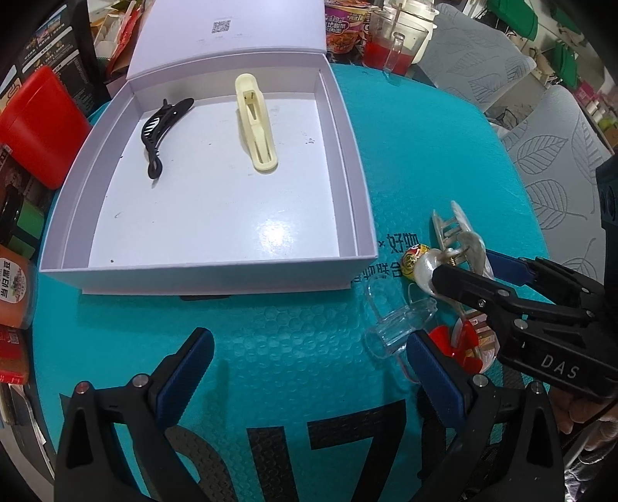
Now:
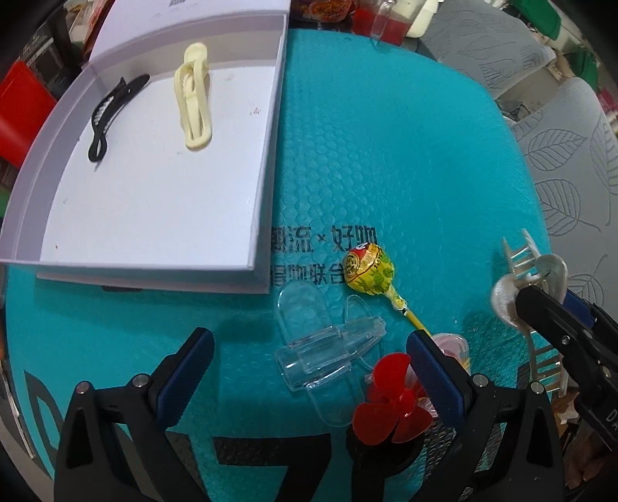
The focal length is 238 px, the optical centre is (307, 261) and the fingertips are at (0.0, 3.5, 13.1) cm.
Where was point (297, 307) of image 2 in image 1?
[372, 296]
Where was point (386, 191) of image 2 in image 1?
[419, 204]
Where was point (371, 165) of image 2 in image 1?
[405, 184]
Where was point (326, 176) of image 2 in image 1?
[376, 196]
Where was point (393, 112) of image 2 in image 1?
[412, 139]
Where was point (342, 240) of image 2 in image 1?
[396, 244]
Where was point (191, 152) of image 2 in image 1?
[261, 174]
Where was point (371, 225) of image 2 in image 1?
[413, 232]
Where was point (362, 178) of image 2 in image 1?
[401, 196]
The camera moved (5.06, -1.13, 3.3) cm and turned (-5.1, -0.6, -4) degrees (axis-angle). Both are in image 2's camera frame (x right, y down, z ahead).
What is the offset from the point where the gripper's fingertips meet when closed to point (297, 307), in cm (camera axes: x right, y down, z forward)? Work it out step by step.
Match in image 1: (372, 296)
Lens distortion: small
Without the rotation = (372, 296) rotated by (5.1, 0.6, 4) degrees = (372, 279)
Parallax in x = 372 - 297 = 75 px
Pixels from centre = 372 - 307 = 65 px
Depth = (focal length × move right - pixels from centre × move ahead) / parallax = (238 × 5.06 - 65 × 3.3) / 75 = (1204.28 - 214.5) / 75 = 989.78 / 75 = 13.2 cm
Right of the camera = (x - centre x) × depth / focal length = (297 - 307) × 13.2 / 238 = -0.6 cm
Down from the camera = (y - centre y) × depth / focal length = (307 - 261) × 13.2 / 238 = 2.6 cm
Offset = (right, down, depth) - fingertips = (-0.6, 2.6, 13.2) - (0.0, 3.5, 13.1) = (-0.6, -0.9, 0.1) cm
Between the fingers? yes
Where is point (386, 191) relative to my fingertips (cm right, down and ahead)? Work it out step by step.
Match in image 1: (419, 204)
Lens distortion: too large to triangulate
Depth by eye ≈ 14.8 cm
Right of the camera ≈ 5.3 cm
Down from the camera ≈ -4.7 cm
Offset = (right, down, depth) - fingertips = (5.3, -4.7, 14.8) - (0.0, 3.5, 13.1) = (5.3, -8.2, 1.7) cm
Between the fingers? no
